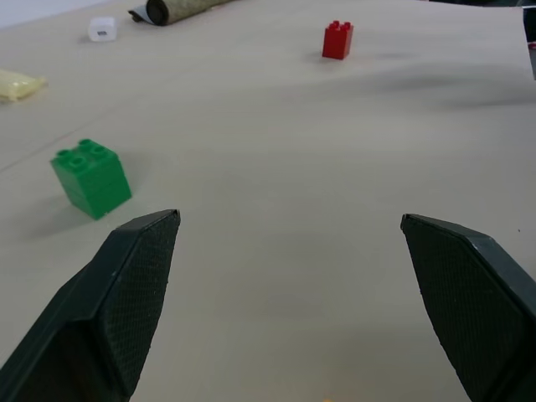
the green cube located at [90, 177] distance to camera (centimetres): 20.7
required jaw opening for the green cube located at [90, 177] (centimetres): 4.4
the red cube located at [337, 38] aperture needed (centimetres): 3.4
